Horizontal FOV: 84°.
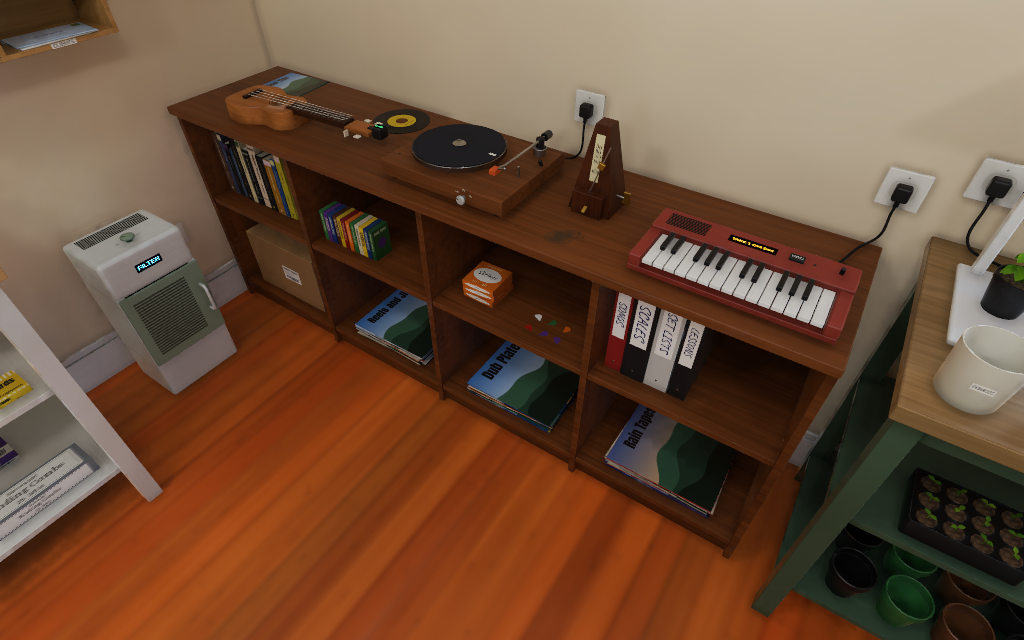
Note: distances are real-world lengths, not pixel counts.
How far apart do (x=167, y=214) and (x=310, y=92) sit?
2.205 feet

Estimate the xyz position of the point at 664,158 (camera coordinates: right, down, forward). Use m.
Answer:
(0.391, -0.414, 1.451)

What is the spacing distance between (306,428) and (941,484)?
171.1cm

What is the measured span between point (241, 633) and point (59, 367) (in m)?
0.78

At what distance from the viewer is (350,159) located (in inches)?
61.62

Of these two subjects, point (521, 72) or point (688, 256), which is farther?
point (521, 72)

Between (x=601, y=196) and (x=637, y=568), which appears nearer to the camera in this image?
(x=601, y=196)

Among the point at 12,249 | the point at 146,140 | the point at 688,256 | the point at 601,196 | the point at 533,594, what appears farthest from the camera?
the point at 146,140

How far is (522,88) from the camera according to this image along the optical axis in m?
1.57

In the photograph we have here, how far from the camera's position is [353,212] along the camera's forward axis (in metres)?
1.79

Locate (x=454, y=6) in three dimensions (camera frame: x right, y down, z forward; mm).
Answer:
(-156, -851, 1537)

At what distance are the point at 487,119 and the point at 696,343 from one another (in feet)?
3.03

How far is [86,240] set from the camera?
168.9cm

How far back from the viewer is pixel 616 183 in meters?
1.34

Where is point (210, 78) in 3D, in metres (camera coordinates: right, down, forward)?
(-1.034, -0.828, 1.942)

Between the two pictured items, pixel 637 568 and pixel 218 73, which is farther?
pixel 218 73

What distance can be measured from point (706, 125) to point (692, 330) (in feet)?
1.64

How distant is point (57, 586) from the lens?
59.18 inches

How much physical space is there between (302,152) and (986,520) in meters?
1.79

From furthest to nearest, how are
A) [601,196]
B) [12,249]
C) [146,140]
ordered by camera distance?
[146,140], [12,249], [601,196]

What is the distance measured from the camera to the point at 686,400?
1.39 m

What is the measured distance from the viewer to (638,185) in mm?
1470

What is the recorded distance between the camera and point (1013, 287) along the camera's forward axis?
3.130 ft
